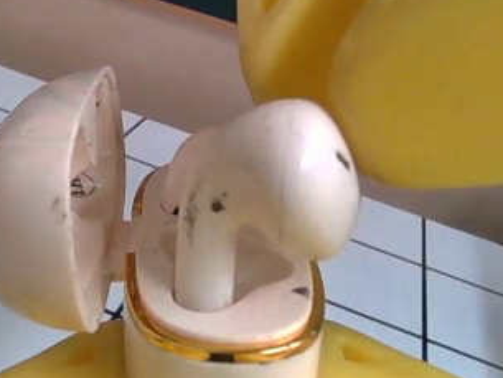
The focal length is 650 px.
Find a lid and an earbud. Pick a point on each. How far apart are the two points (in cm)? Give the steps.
Lid: at (47, 184), depth ≈ 7.3 cm
Earbud: at (274, 172), depth ≈ 6.2 cm
Gap in the image plane ≈ 2.4 cm
Depth gap = 7.3 − 6.2 = 1.1 cm
Distance = √(gap in the image plane² + depth gap²) = √(2.4² + 1.1²) = 2.6 cm
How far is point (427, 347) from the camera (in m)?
0.46
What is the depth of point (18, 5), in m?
0.78
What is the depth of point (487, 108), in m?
0.06
